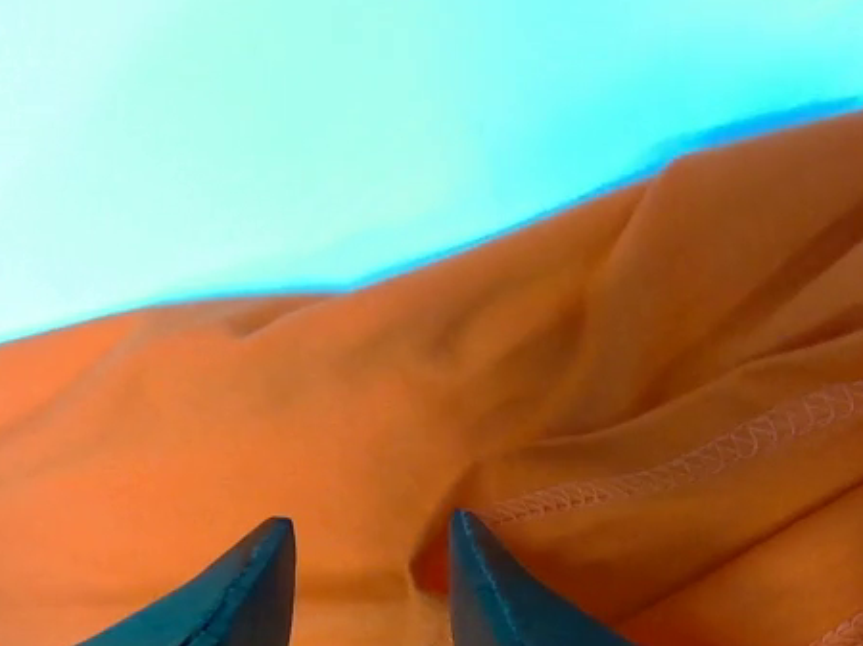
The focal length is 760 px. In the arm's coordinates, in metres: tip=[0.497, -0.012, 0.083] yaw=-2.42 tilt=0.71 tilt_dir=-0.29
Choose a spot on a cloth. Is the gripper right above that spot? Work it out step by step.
Cloth: at (714, 388)
Spot straight below the gripper: (445, 466)
Offset right in the image ≈ 0.058 m
Offset up in the image ≈ 0.027 m
Image right, in the arm's axes = (cos(yaw), sin(yaw)) = (cos(-2.42), sin(-2.42)) = (-0.751, -0.661)
Image up, in the arm's axes = (-sin(yaw), cos(yaw)) = (0.661, -0.751)
Move = offset right · image right + offset up · image up = 0.058 · (-0.751, -0.661) + 0.027 · (0.661, -0.751) = (-0.026, -0.059) m
Goal = tip + move = (0.497, -0.012) + (-0.026, -0.059) = (0.471, -0.071) m
Distance to move = √((-0.026)² + (-0.059)²) = 0.064 m
Lined up (within 0.02 m)? 0.064 ≥ 0.02, so no
